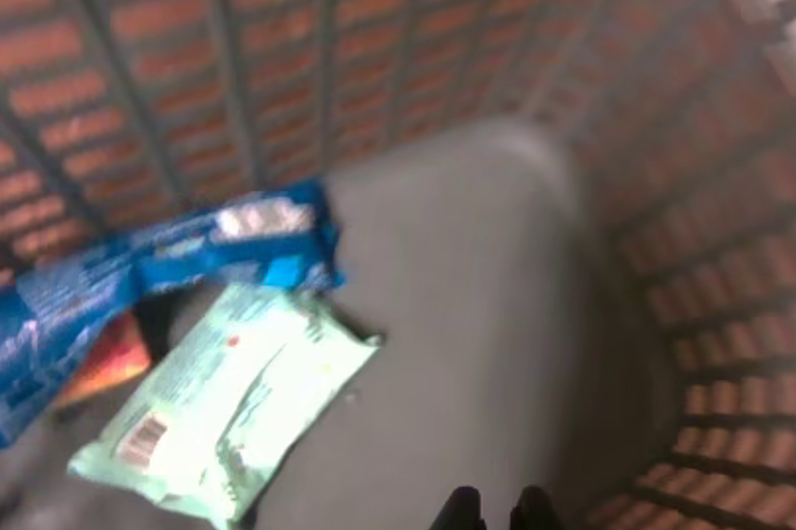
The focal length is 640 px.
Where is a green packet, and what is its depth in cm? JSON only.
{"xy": [194, 444], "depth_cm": 29.9}
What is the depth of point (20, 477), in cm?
28.8
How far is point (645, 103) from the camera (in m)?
0.308
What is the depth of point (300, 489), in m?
0.322
